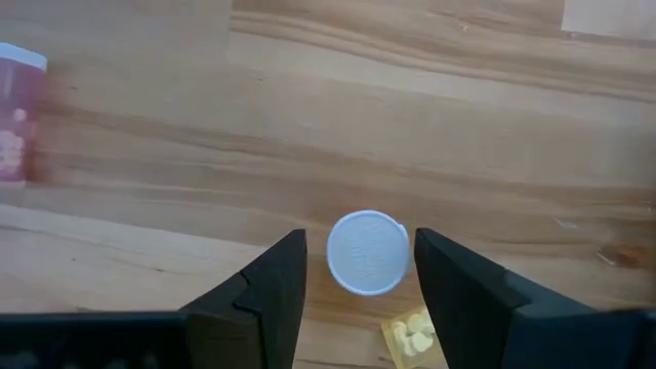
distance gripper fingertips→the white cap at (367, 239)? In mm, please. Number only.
2
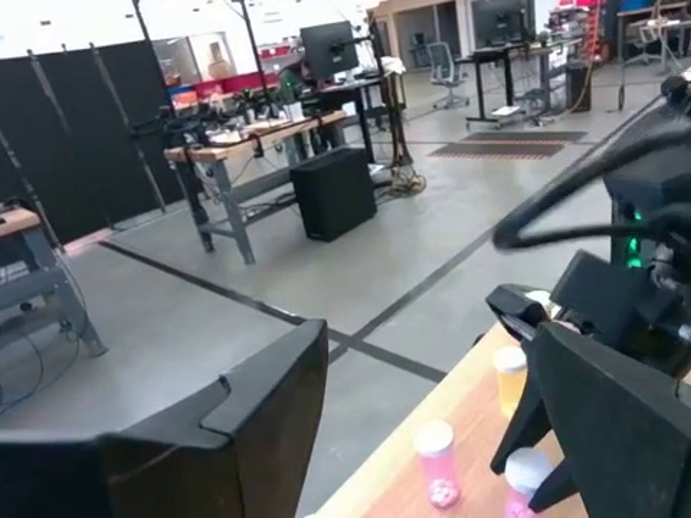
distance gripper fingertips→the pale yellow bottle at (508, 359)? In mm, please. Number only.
284
